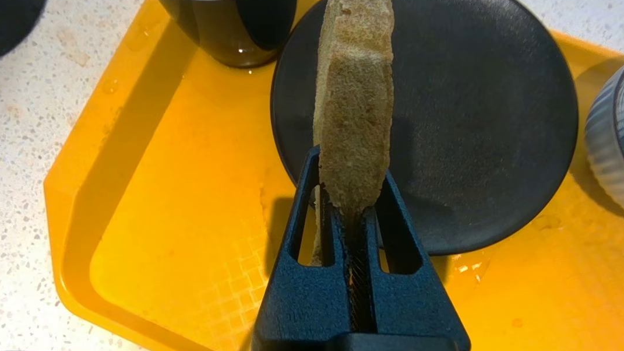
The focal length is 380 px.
the surface at x=208, y=62 depth: 27.4 centimetres.
the surface at x=426, y=343 depth value: 6.7 centimetres.
distance the surface at x=7, y=97 to the surface at x=276, y=210: 21.9 centimetres.
measured depth of the surface at x=117, y=199: 25.3 centimetres.
the surface at x=276, y=210 distance from viewpoint: 25.4 centimetres.
depth at the surface at x=602, y=229: 25.0 centimetres.
the surface at x=7, y=97 camera depth: 27.1 centimetres.
